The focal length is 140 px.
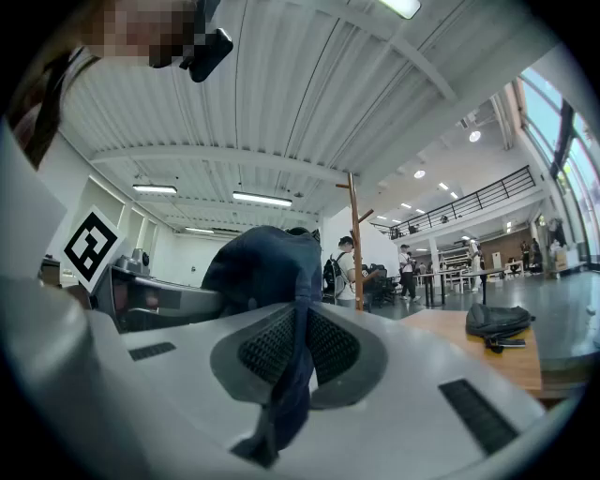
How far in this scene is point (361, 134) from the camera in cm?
150.1

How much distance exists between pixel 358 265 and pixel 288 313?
1.862ft

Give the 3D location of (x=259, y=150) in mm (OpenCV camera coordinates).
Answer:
(-626, -1271, 1820)

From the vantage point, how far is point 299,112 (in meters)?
1.271

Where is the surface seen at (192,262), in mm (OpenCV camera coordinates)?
(-3904, 896, 4267)

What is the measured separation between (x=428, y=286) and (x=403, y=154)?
3.251 metres

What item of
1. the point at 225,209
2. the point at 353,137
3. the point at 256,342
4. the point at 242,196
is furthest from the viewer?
the point at 225,209

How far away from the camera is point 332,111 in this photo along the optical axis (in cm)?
123.8

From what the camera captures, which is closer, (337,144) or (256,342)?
(256,342)

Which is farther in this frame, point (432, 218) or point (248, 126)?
point (432, 218)

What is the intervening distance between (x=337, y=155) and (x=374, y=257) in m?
3.071

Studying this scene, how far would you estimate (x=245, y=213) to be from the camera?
12.402 feet

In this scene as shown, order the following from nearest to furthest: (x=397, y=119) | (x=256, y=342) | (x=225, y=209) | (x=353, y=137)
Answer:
(x=256, y=342) < (x=397, y=119) < (x=353, y=137) < (x=225, y=209)

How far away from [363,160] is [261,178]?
178.5cm

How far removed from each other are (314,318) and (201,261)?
18.526ft

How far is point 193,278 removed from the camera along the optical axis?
13.713ft

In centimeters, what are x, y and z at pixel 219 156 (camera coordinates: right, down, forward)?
(-116.6, -115.8, 167.4)

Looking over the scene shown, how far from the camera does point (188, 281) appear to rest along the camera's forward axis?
4105 millimetres

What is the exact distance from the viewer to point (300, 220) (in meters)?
4.049

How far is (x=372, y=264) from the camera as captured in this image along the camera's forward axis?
3.709 m

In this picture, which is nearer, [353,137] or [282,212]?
[353,137]

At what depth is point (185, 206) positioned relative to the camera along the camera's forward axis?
323.4 cm

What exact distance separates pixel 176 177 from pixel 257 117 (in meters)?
2.233
